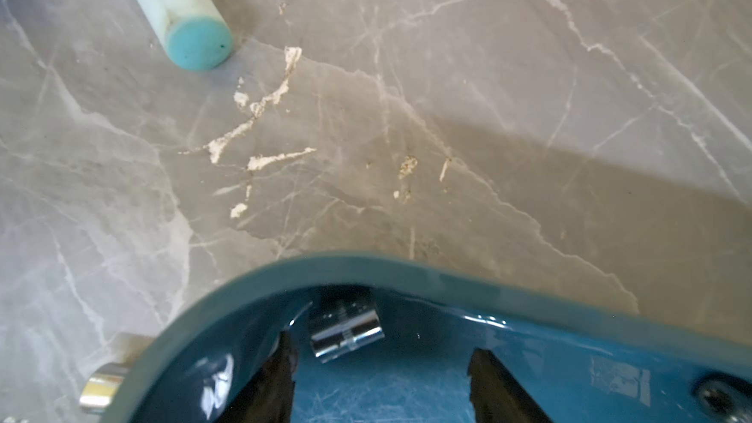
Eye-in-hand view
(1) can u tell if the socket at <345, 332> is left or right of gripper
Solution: left
